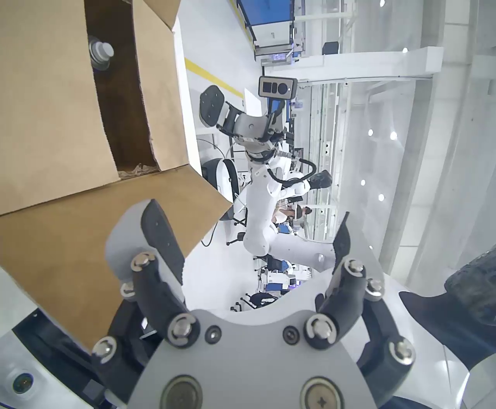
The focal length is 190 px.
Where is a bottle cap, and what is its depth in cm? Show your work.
Location: (99, 50)
Opposite edges: (103, 42), (103, 61)
Apparent size = 61 - 42 = 19 px
True size ≈ 2.3 cm
Distance from the camera = focal length × true size / apparent size = 190 × 2.3 / 19 = 23.0 cm
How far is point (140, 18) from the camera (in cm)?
22.2
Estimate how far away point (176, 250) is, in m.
0.109
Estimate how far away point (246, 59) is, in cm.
399.0
